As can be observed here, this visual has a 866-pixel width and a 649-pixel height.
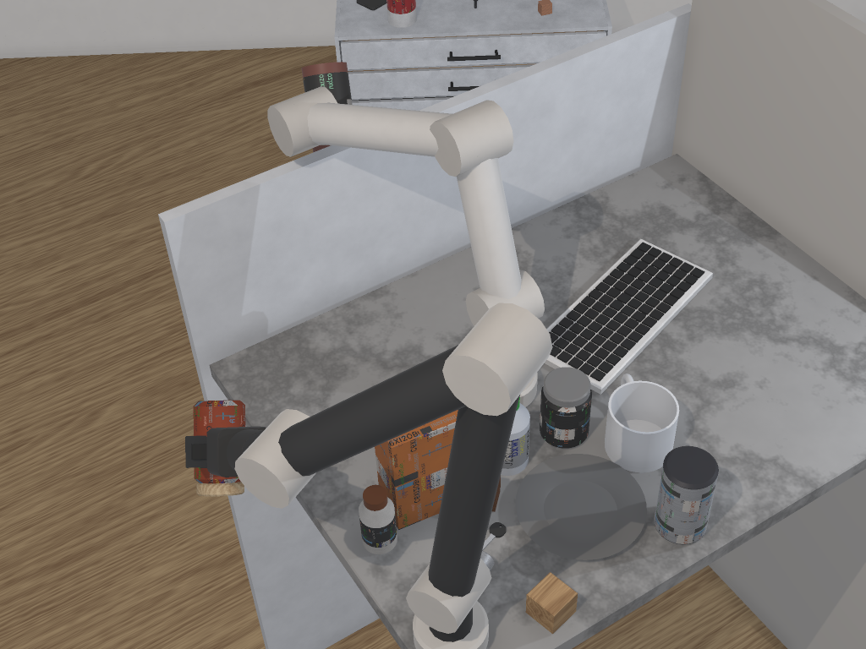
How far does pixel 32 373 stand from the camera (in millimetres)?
3066

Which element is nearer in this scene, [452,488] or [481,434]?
[481,434]

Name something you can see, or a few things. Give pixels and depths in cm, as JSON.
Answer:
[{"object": "block", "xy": [551, 602], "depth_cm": 145.1}, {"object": "keyboard", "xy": [623, 313], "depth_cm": 182.2}]

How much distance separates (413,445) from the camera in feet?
4.851

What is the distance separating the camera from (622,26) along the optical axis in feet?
13.238

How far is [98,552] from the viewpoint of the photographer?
105.74 inches

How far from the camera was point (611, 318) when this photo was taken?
181.7cm

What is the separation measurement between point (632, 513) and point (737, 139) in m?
0.694

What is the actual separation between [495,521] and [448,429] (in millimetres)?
170

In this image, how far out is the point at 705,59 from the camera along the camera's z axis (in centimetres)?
194.2

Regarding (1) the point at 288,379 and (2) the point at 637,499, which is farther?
(1) the point at 288,379

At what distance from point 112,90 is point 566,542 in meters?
2.837

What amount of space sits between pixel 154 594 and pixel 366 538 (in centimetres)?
121.7

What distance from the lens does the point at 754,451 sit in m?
1.653

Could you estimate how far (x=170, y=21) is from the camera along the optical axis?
398.6cm

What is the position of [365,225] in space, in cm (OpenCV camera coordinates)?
(-9.9, -14.7, 182.7)

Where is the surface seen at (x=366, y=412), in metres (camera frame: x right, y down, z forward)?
(-0.061, 0.081, 1.138)

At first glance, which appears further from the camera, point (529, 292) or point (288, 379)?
point (288, 379)
